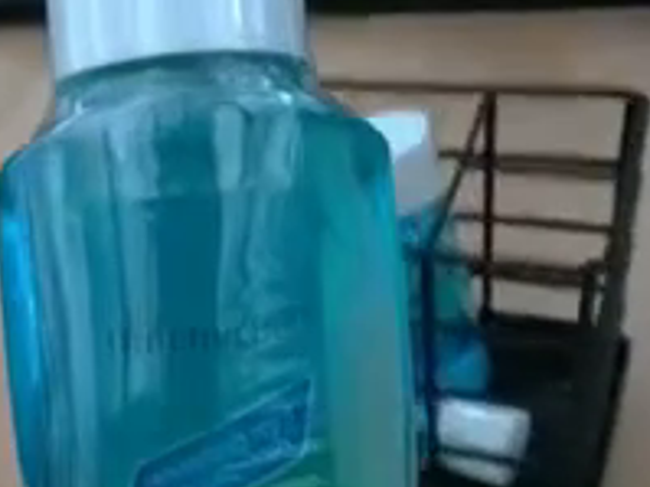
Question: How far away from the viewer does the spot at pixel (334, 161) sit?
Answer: 9 cm

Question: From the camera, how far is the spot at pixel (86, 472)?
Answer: 9 cm

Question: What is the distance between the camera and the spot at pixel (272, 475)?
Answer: 9 cm

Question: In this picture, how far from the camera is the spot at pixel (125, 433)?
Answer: 9 cm

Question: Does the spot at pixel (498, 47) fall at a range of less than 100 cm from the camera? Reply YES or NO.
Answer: YES

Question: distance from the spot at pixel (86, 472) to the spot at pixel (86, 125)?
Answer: 3 cm

